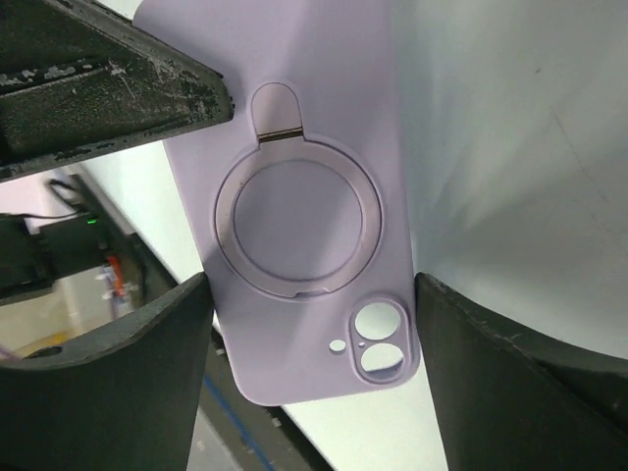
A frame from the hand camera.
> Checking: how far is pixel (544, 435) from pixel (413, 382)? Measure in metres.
about 0.127 metres
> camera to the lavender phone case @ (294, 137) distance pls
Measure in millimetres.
about 117 millimetres
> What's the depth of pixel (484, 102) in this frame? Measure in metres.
about 0.124 metres
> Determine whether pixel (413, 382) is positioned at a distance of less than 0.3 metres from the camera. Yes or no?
yes
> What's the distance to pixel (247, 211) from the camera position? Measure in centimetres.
about 12.3 centimetres
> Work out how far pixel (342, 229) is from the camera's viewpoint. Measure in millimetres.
about 124 millimetres
